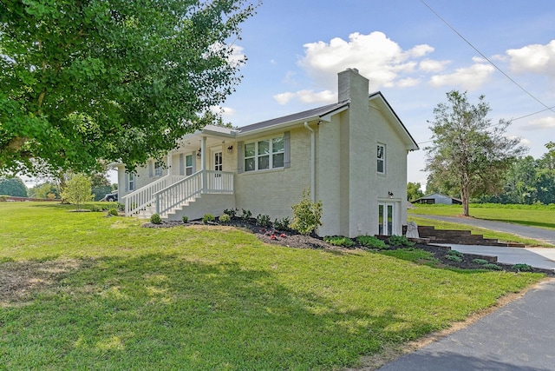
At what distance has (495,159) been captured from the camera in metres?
29.7

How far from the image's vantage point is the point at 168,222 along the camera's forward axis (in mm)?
12867

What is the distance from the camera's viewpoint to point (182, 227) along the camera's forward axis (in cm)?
1184

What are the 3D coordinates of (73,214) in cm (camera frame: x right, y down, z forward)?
(-1028, 144, 1717)

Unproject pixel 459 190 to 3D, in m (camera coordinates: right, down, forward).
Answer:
(18.76, 0.54, 35.25)

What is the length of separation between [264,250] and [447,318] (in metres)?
4.97

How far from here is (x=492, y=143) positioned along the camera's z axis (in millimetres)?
29672

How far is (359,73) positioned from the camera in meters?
14.2

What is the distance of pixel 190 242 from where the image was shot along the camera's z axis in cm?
981

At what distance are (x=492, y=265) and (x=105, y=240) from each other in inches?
440

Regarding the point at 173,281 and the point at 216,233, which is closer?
the point at 173,281

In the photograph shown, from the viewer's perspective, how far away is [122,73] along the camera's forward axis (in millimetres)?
5945

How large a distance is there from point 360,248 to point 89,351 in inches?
361

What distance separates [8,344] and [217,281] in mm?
3328

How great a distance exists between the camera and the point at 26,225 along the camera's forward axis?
12.8 m

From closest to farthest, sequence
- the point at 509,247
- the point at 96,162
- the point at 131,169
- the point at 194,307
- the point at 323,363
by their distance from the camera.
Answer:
1. the point at 323,363
2. the point at 194,307
3. the point at 96,162
4. the point at 131,169
5. the point at 509,247

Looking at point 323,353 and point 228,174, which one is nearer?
point 323,353

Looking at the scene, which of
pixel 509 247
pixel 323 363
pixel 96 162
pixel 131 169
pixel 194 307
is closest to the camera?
pixel 323 363

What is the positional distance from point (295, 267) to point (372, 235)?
23.8 ft

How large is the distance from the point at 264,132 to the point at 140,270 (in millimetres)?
8333

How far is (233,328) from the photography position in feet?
15.0

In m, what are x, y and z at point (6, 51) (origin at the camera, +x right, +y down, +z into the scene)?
(-3.90, -1.92, 4.91)

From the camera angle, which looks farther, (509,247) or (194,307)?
(509,247)
